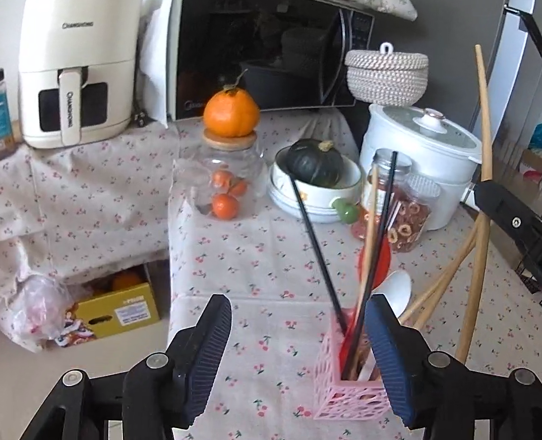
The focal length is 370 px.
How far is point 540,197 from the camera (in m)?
1.660

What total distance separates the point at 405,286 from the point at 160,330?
0.584m

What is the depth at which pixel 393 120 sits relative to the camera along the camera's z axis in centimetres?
45.7

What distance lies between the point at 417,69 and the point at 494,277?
0.407 meters

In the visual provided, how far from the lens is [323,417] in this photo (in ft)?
0.815

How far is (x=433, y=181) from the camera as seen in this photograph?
0.438m

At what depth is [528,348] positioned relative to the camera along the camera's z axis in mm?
309

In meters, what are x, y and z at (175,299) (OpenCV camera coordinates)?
(-0.124, 0.100, 0.368)

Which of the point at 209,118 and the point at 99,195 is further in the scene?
the point at 99,195

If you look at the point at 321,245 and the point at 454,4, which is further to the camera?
the point at 454,4

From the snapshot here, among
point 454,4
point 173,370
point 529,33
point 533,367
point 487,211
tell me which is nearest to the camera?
point 173,370

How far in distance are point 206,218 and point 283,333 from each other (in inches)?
8.89

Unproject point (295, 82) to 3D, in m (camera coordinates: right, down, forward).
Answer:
(0.046, -0.286, 0.590)

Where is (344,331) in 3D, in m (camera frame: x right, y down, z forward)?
(0.060, 0.093, 0.236)

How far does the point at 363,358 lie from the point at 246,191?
373 millimetres

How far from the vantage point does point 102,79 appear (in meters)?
0.414

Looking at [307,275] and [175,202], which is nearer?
[307,275]

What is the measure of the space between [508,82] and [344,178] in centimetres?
48.3

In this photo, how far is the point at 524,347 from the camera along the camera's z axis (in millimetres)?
311

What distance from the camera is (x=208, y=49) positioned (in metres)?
0.439

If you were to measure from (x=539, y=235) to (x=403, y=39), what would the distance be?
2.620ft

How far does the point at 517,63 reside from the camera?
45.2 centimetres

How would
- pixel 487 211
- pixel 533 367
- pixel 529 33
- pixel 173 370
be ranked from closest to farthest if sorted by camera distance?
1. pixel 173 370
2. pixel 487 211
3. pixel 533 367
4. pixel 529 33
